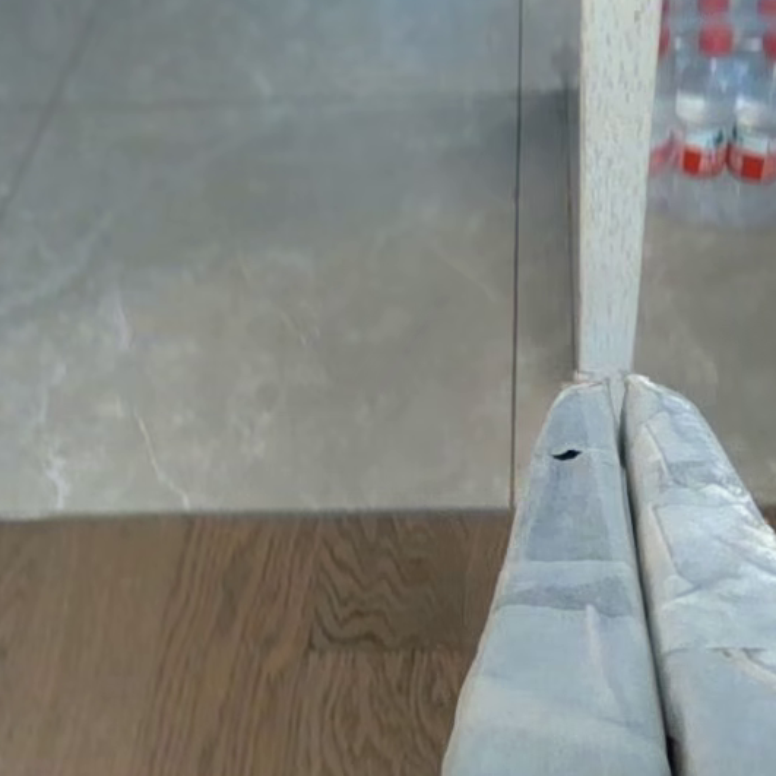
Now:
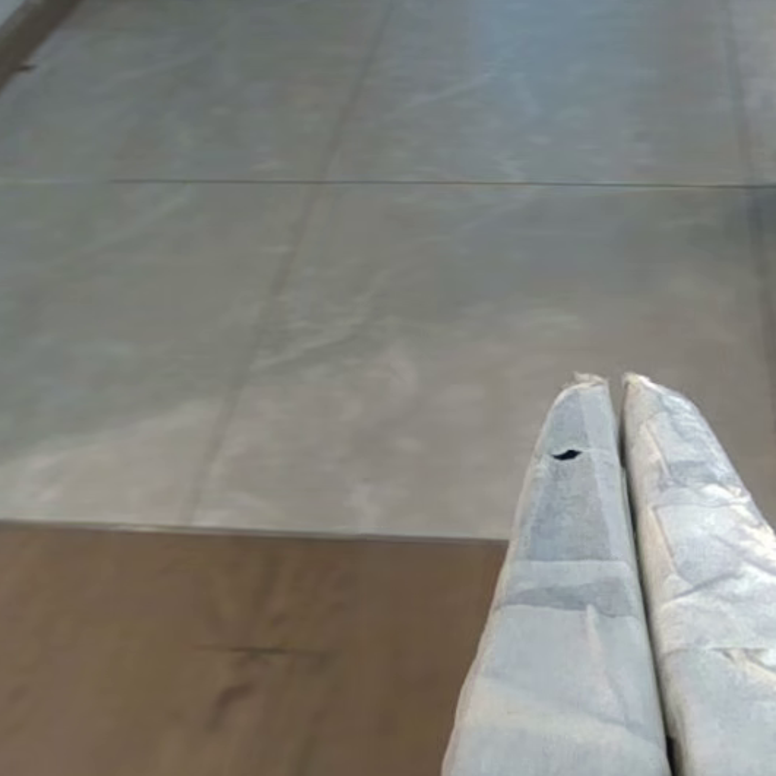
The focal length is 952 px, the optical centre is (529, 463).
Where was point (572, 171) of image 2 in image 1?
[330, 84]
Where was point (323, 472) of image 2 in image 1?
[18, 446]
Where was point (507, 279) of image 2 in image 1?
[244, 214]
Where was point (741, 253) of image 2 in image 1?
[500, 172]
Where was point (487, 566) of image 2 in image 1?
[183, 543]
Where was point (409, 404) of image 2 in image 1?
[120, 362]
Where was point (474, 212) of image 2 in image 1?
[217, 136]
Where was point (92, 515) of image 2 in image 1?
out of view
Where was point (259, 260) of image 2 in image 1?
out of view
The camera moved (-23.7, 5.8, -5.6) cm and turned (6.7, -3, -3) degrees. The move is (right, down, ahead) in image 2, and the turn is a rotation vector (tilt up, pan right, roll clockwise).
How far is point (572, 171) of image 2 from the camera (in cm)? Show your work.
Same point in image 1: (330, 84)
Lens distortion: small
Without the rotation = (330, 84) rotated by (-6.7, 3, 3) degrees = (404, 202)
Parallax in x = 404 - 572 = -168 px
Pixels from centre = 404 - 529 = -125 px
Depth = (focal length · move right - pixels from centre · move ahead) / parallax = (952 · (-23.7) - (-125) · (-5.6)) / (-168) = (-22562.4 - 700) / (-168) = -23262.4 / (-168) = 138.5 cm
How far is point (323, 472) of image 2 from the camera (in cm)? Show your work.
Same point in image 1: (18, 446)
Lens distortion: small
Without the rotation = (18, 446) rotated by (-6.7, 3, 3) degrees = (78, 532)
Parallax in x = 78 - 323 = -245 px
Pixels from centre = 78 - 529 = -451 px
Depth = (focal length · move right - pixels from centre · move ahead) / parallax = (952 · (-23.7) - (-451) · (-5.6)) / (-245) = (-22562.4 - 2525.6) / (-245) = -25088 / (-245) = 102.4 cm
